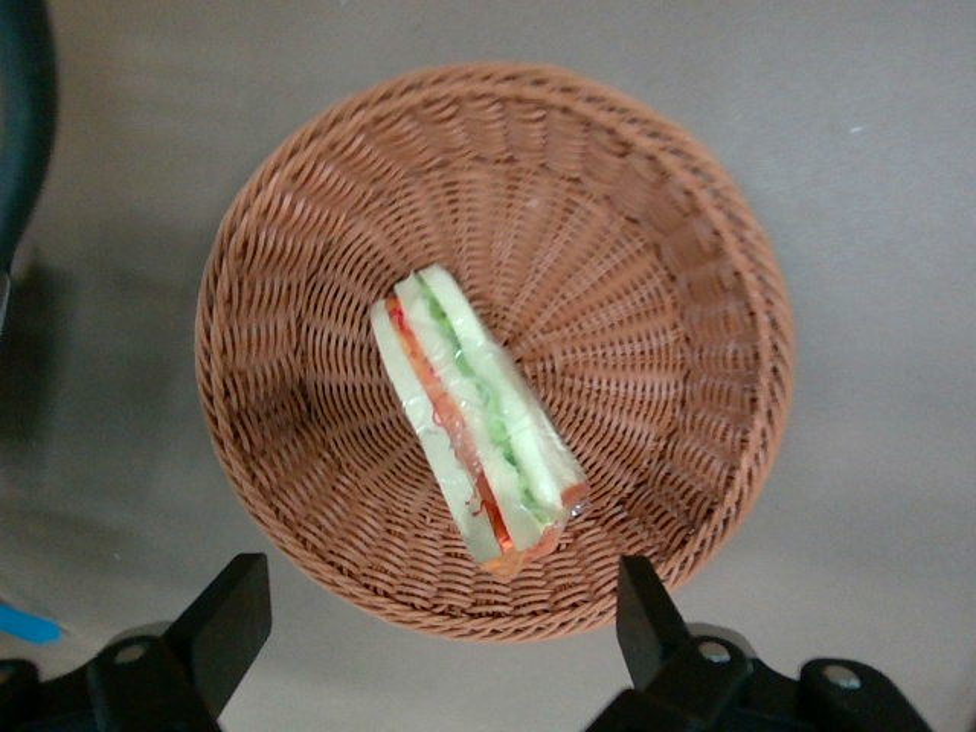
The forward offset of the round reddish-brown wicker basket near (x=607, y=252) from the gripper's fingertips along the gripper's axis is 163 mm.
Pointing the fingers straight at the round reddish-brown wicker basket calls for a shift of 74 mm right and 90 mm up.
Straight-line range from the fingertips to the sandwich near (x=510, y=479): 80 mm.
